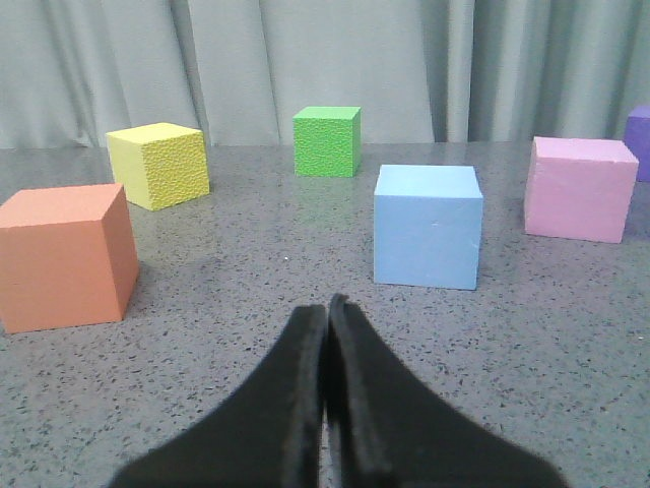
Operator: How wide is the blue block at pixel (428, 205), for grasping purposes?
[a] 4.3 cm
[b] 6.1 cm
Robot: [b] 6.1 cm
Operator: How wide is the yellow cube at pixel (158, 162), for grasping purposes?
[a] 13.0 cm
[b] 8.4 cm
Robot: [b] 8.4 cm
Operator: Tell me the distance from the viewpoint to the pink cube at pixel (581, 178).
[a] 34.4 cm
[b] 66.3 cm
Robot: [a] 34.4 cm
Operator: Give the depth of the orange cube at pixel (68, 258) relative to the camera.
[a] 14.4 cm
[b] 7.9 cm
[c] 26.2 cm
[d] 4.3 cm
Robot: [c] 26.2 cm
